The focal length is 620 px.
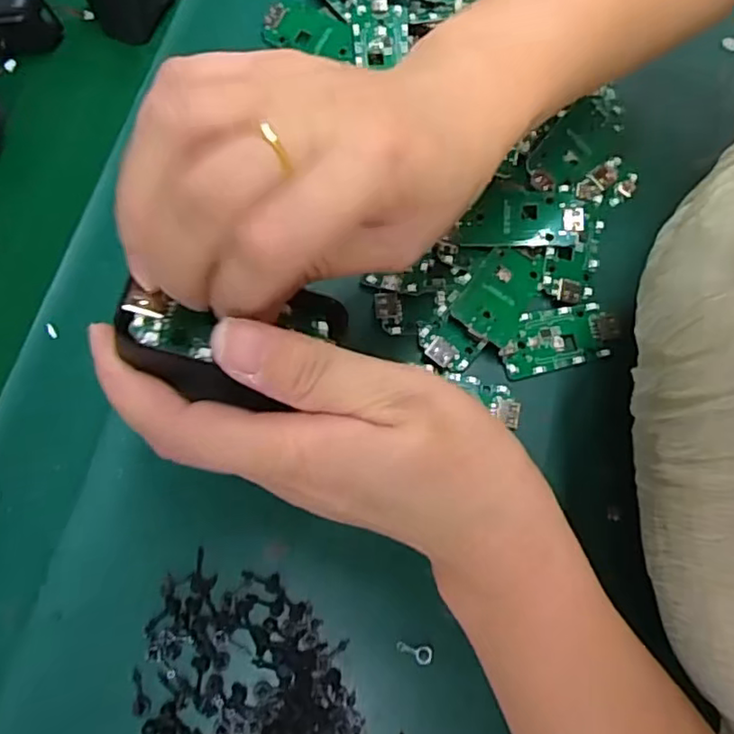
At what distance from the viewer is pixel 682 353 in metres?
0.20

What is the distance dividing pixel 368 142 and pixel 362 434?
7.7 centimetres

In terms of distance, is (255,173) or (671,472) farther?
(671,472)

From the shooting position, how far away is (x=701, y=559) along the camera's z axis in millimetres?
191

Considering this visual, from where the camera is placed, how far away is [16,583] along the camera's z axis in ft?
0.86

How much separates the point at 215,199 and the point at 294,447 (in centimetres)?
6.8

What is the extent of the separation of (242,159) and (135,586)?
0.646 ft

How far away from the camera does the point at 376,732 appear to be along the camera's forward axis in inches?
10.02

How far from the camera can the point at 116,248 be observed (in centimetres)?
32.3

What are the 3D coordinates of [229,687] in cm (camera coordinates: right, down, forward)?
(-5.7, 13.3, 25.6)

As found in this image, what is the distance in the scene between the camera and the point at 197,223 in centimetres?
14.9

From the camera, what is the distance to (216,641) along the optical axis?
25.8 centimetres

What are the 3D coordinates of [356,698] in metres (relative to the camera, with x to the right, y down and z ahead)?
(-0.004, 0.139, 0.257)

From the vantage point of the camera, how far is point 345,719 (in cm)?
25.3

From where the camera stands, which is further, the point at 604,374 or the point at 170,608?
the point at 604,374

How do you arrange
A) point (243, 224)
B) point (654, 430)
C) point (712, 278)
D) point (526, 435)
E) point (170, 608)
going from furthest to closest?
point (526, 435), point (170, 608), point (654, 430), point (712, 278), point (243, 224)

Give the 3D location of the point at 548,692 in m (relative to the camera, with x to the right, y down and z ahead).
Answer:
(0.058, 0.103, 0.196)

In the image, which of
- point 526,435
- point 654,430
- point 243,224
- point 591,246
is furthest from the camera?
point 591,246

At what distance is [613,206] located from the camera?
0.34m

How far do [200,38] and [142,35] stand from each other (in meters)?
0.05

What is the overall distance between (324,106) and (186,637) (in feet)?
0.71

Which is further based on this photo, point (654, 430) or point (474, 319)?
point (474, 319)
